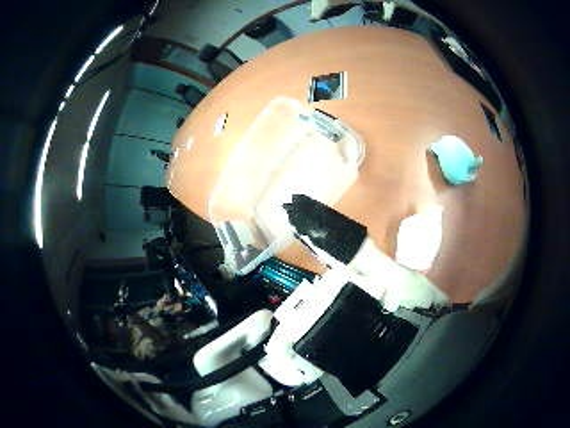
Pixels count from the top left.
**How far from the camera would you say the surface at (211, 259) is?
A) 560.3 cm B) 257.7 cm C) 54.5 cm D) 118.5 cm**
B

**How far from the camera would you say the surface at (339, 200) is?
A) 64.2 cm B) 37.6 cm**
B

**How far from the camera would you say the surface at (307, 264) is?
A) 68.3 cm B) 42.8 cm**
B

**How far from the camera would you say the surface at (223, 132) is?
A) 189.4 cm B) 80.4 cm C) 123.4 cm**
B

